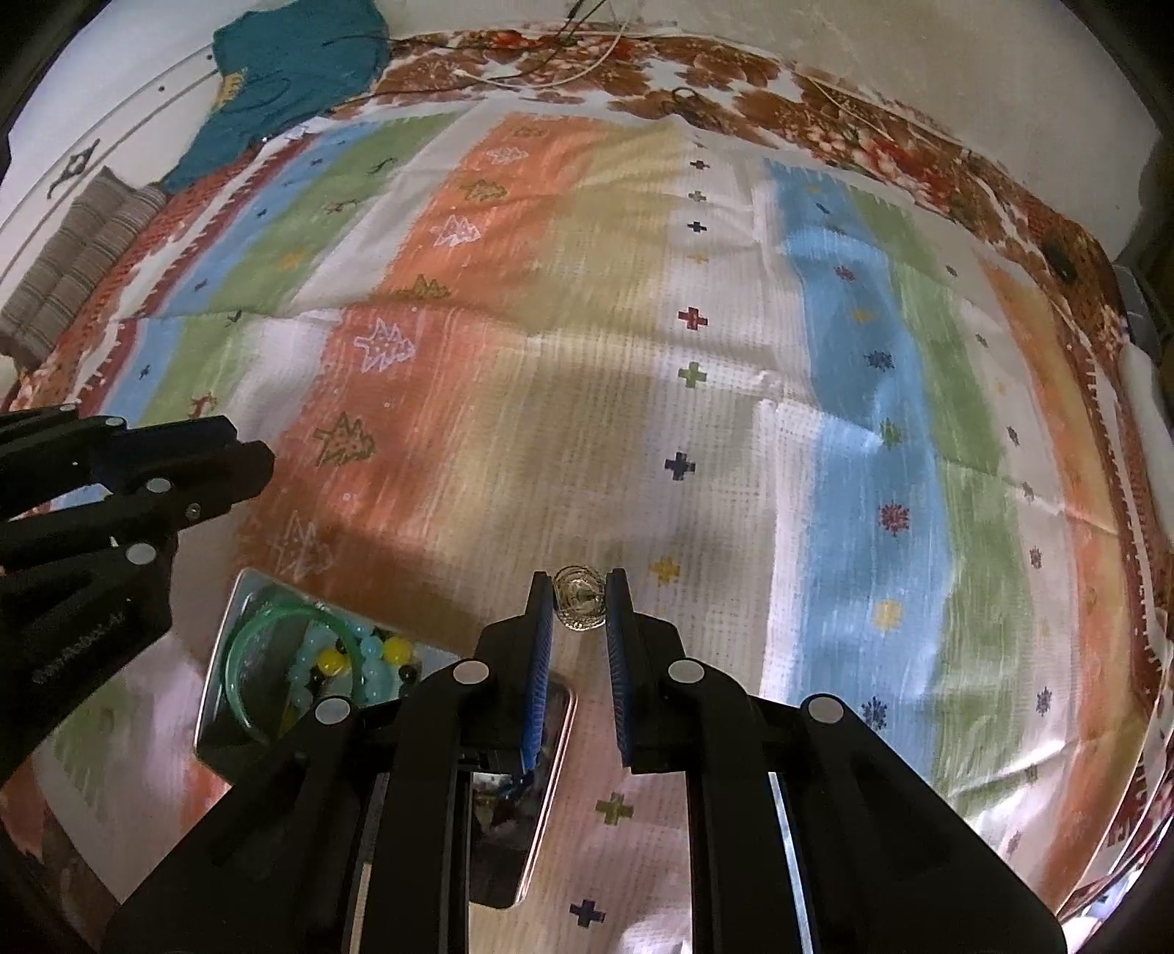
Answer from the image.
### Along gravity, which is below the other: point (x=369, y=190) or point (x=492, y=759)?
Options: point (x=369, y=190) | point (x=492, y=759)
point (x=369, y=190)

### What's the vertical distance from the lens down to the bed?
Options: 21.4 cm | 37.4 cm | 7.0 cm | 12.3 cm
21.4 cm

